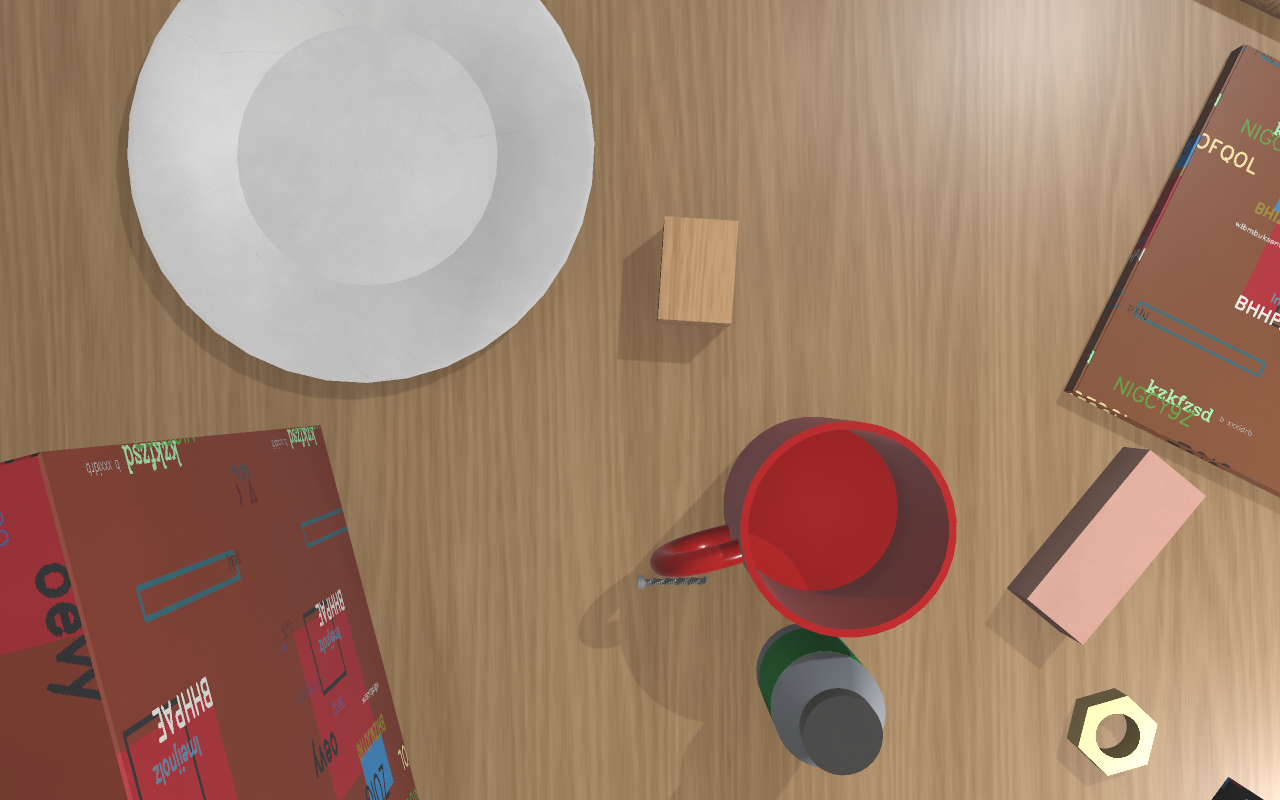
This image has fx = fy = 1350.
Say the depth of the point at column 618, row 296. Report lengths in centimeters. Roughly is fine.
62 centimetres from the camera.
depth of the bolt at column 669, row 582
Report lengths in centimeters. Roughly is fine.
Somewhere near 62 centimetres.
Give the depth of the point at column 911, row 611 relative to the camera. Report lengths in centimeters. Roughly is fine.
Depth: 52 centimetres.
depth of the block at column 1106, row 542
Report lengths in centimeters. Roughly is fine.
Somewhere near 59 centimetres.
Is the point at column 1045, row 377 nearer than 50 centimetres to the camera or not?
no
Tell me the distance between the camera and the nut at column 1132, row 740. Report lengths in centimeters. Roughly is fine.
It's roughly 62 centimetres from the lens.
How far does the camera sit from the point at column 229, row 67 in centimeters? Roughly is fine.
61 centimetres.
